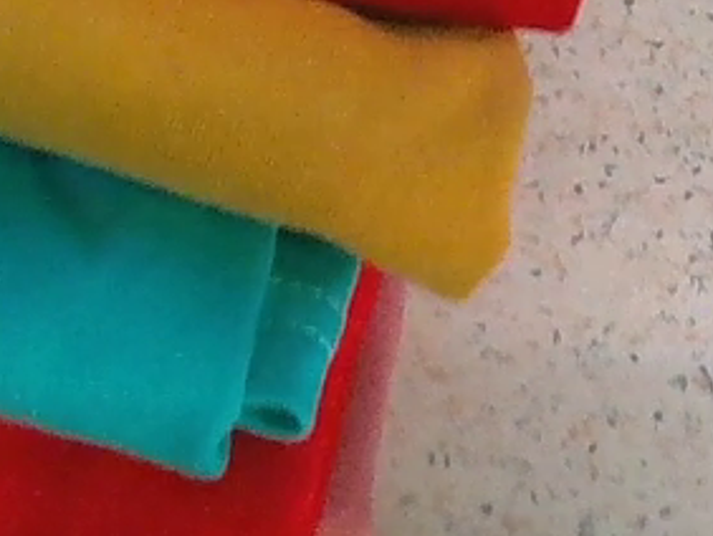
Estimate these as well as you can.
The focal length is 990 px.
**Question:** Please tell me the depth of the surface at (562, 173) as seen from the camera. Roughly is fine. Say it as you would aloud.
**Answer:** Twenty-two centimetres.

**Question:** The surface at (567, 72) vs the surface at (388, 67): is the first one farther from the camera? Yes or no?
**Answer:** Yes.

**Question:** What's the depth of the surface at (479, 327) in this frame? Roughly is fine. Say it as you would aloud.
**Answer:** Nineteen centimetres.

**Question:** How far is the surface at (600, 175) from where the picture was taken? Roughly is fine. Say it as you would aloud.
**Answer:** Twenty-two centimetres.

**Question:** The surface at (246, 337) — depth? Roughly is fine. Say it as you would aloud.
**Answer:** Twelve centimetres.

